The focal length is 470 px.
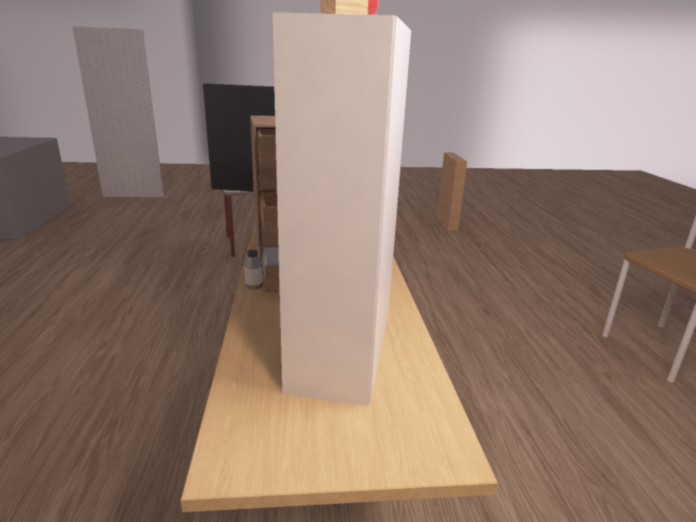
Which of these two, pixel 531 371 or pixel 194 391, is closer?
pixel 194 391

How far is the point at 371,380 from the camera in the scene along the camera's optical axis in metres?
0.92

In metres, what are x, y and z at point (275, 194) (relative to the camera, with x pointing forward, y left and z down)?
(1.430, 0.220, -0.202)

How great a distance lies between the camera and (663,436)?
5.897 ft

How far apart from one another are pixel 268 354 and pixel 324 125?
0.57 meters

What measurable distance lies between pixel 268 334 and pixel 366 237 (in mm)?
485

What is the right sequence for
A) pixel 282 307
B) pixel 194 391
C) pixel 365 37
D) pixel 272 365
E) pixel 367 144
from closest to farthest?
pixel 365 37, pixel 367 144, pixel 282 307, pixel 272 365, pixel 194 391

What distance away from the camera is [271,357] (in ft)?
3.54

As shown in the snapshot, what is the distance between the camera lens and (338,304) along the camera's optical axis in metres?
0.86

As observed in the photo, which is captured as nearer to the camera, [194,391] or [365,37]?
[365,37]

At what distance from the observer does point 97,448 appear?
1647 mm

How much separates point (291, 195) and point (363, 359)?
1.112ft

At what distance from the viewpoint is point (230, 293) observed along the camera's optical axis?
2.73 m

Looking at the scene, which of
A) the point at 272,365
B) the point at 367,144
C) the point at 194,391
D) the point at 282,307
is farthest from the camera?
the point at 194,391

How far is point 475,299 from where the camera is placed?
2.77 m

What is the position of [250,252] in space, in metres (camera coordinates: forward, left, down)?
(1.348, 0.277, -0.024)

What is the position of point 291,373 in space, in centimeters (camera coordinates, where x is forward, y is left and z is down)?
(94.0, 11.2, 22.4)

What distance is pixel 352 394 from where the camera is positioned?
0.93 meters

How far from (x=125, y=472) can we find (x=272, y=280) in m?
0.85

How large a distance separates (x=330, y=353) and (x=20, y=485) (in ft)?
4.22

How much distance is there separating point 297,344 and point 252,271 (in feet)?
1.63

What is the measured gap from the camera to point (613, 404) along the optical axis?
195.8 cm
